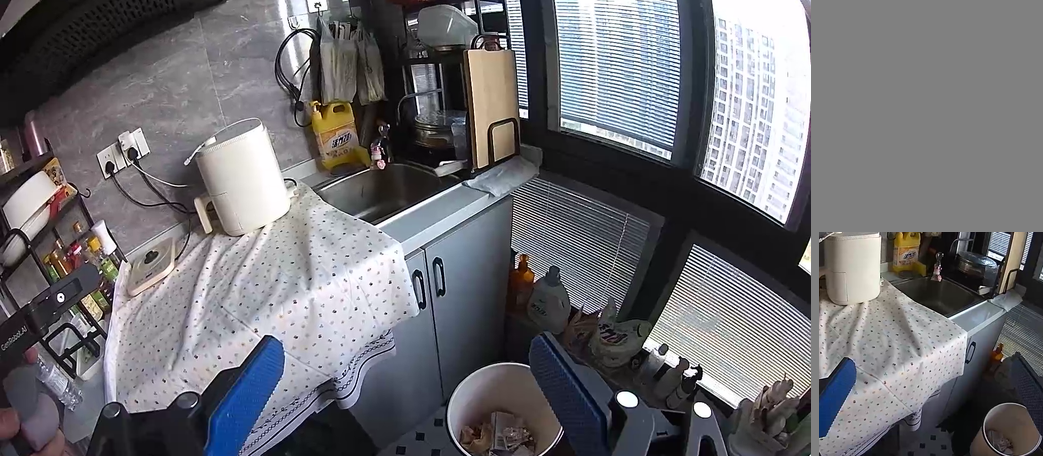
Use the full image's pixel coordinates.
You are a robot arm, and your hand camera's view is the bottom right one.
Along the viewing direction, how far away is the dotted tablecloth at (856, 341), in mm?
523 mm
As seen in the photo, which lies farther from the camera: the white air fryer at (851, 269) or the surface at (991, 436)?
the surface at (991, 436)
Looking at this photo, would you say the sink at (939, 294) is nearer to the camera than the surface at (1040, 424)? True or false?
false
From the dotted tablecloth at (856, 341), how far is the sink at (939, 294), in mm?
578 mm
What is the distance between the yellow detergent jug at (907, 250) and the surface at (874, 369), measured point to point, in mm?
663 mm
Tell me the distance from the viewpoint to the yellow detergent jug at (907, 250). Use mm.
870 mm
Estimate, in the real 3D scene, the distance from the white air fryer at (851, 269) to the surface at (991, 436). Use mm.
872 mm
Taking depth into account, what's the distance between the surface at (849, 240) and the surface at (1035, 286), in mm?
872 mm
